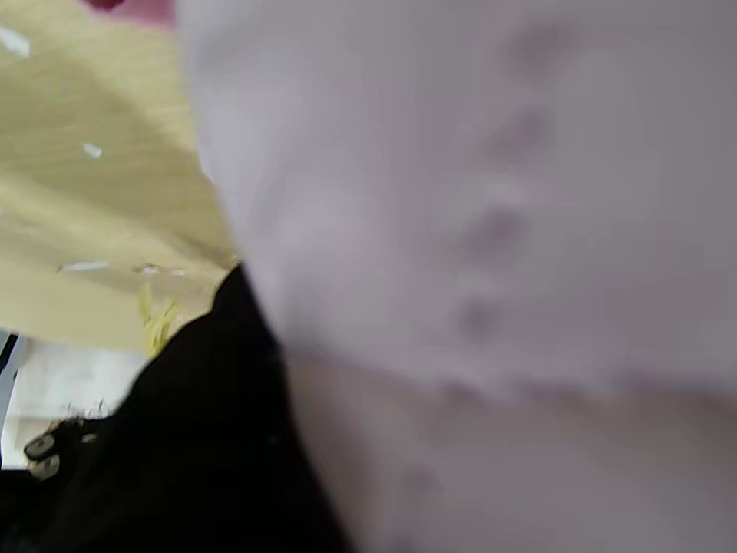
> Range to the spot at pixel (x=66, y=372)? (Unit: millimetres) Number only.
920
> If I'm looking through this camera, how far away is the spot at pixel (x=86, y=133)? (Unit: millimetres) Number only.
186
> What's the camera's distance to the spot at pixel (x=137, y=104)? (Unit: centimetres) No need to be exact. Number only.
17
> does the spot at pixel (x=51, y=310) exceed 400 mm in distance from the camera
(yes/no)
Yes
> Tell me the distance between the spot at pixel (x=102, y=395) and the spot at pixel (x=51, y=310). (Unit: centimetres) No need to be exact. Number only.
44
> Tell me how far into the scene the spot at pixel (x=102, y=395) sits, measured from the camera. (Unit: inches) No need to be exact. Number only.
36
